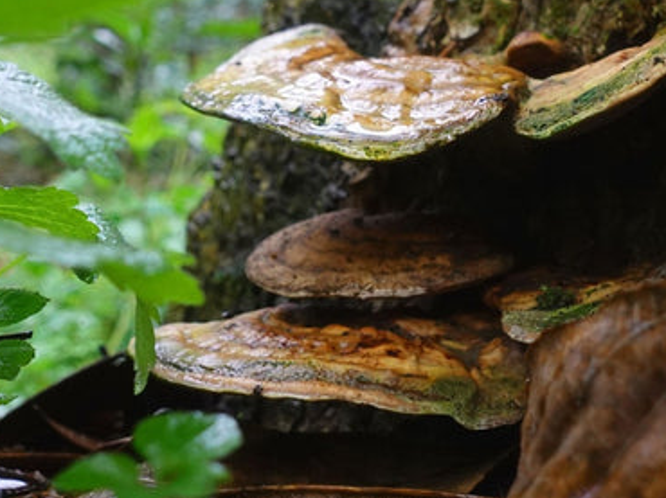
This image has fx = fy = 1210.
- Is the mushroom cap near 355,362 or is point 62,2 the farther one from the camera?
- the mushroom cap near 355,362
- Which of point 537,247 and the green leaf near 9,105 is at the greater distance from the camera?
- point 537,247
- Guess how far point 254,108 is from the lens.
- 0.43 meters
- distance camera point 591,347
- 0.31 meters
